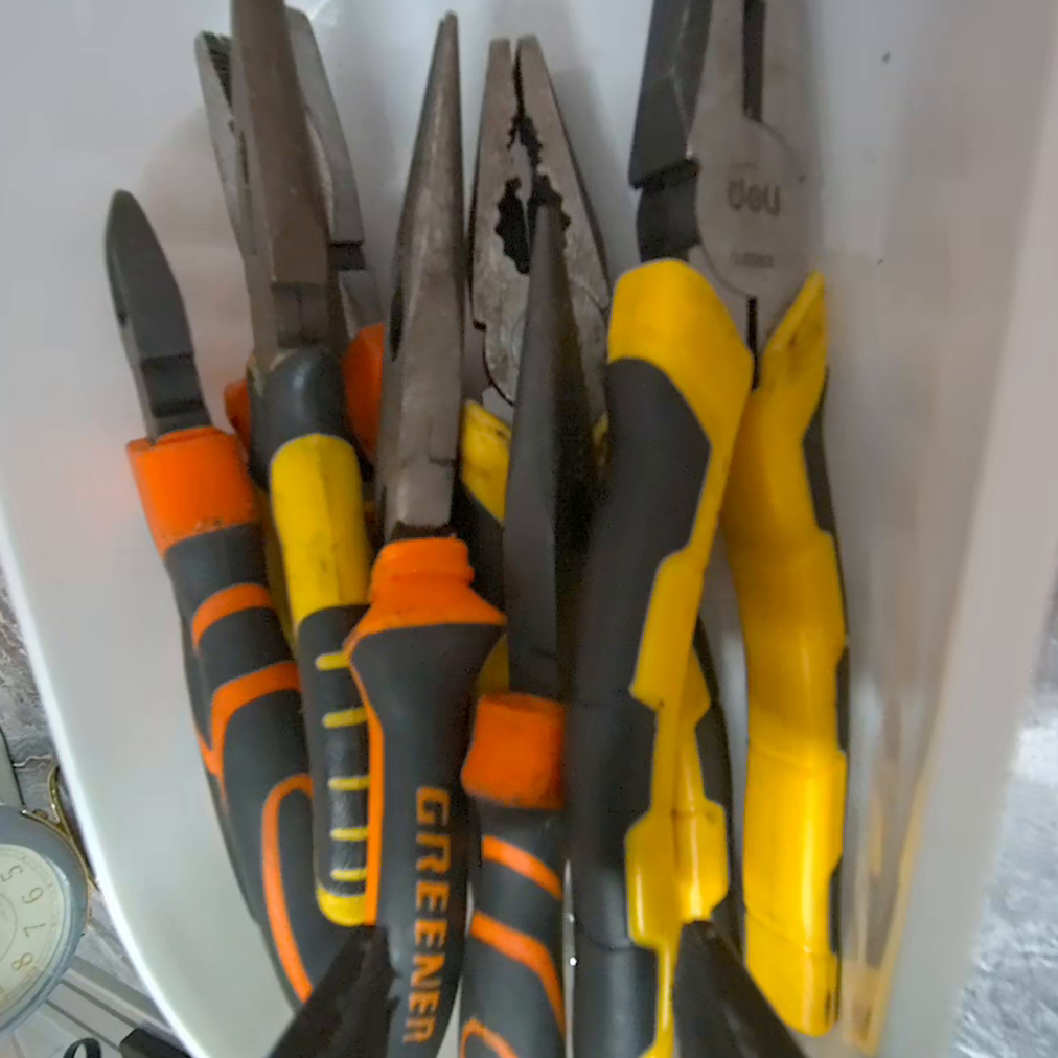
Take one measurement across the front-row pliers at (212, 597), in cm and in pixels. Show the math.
True size: about 1.8 cm
Edge pixels: (176, 606), (267, 584)
Size in the image = sqrt((267 - 176)^2 + (606 - 584)^2) = 94 px
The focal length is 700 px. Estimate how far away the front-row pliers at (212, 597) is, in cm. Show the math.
Distance from the camera = focal length * true size / size in the image = 700 * 1.8 / 94 = 13.4 cm
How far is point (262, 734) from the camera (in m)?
0.128
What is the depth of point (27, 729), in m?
0.329
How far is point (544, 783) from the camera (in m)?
0.102
